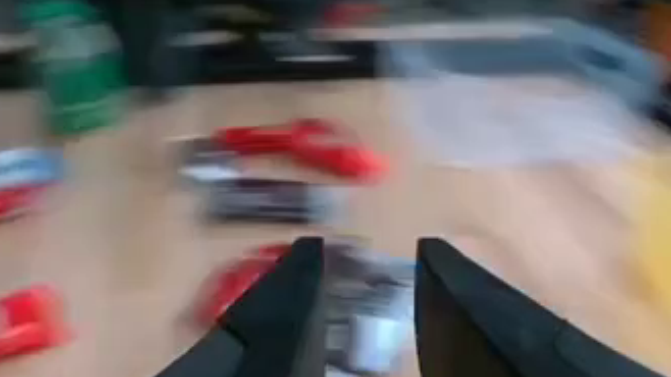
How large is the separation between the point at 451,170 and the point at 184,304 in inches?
9.91

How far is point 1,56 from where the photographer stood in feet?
2.195

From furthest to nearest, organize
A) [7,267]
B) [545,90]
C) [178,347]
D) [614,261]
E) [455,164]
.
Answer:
[545,90], [455,164], [614,261], [7,267], [178,347]

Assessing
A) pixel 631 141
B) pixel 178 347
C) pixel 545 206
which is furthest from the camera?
pixel 631 141

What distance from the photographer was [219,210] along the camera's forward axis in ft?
1.504

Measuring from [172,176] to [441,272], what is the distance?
0.437 meters

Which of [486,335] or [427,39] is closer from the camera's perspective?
[486,335]

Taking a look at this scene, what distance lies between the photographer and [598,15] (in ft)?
12.160

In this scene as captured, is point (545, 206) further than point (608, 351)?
Yes

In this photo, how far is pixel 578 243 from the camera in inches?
17.70

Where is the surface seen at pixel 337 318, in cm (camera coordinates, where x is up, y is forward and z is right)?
(-6.9, 35.7, 0.1)

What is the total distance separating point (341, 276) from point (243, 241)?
0.268 ft

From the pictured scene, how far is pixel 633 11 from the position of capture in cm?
349.9

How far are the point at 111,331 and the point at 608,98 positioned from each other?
0.486 m

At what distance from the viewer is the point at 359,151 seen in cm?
52.0

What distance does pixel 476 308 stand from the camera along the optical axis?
0.081 metres

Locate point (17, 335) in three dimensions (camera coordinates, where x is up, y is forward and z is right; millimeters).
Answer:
(-74, 331, -160)

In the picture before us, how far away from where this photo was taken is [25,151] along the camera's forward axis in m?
0.496

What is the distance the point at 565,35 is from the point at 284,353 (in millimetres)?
674

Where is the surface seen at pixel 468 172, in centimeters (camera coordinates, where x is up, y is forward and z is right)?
(1.3, 53.3, 10.5)

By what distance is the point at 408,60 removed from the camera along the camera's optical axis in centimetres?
72.6

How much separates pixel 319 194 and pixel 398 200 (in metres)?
0.062

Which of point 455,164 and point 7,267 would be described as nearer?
point 7,267
